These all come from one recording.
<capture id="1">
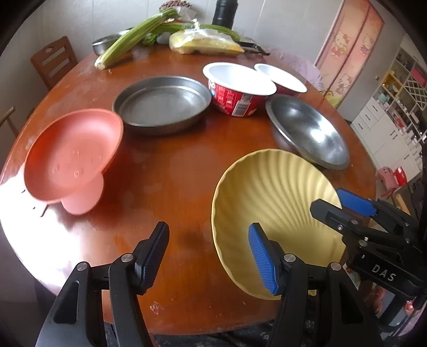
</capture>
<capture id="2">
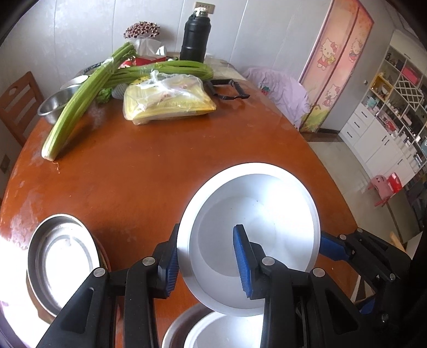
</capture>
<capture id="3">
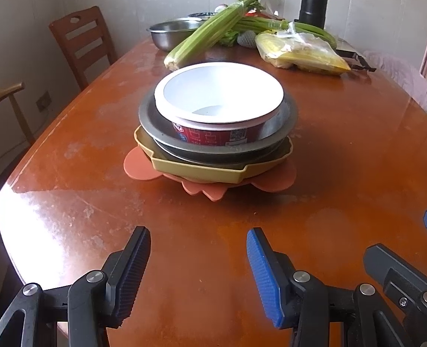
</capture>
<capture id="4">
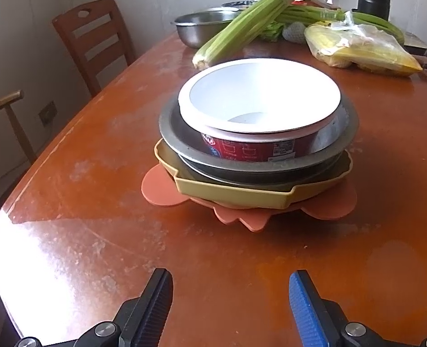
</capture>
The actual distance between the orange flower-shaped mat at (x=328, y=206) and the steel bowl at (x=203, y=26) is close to 45.5 cm.
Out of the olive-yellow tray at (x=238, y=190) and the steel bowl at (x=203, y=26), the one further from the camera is the steel bowl.
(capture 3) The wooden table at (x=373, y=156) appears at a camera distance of 26.7 cm.
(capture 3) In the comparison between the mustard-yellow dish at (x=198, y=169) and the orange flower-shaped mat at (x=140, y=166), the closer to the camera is the mustard-yellow dish.
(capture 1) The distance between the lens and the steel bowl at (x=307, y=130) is 23.5 cm.
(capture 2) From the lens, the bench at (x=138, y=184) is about 26.0 cm away.
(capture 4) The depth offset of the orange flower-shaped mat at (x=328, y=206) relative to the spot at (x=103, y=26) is -86.5 cm.
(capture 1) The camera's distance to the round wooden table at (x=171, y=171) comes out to 16.5 cm.
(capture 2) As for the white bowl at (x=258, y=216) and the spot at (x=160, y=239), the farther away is the spot at (x=160, y=239).
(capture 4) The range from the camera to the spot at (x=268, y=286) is 16.6 cm.
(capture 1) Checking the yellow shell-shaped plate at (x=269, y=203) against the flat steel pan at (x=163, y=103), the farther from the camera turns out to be the flat steel pan.
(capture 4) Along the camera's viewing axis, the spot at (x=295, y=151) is 15.5 cm out.
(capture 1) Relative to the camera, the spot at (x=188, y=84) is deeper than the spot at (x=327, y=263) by 11.9 cm.
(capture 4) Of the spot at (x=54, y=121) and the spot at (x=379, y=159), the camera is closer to the spot at (x=379, y=159).
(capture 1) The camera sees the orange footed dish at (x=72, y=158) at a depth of 14.5 cm.
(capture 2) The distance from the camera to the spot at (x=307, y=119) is 182.7 cm.
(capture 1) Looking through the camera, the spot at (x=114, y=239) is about 12.1 cm away.
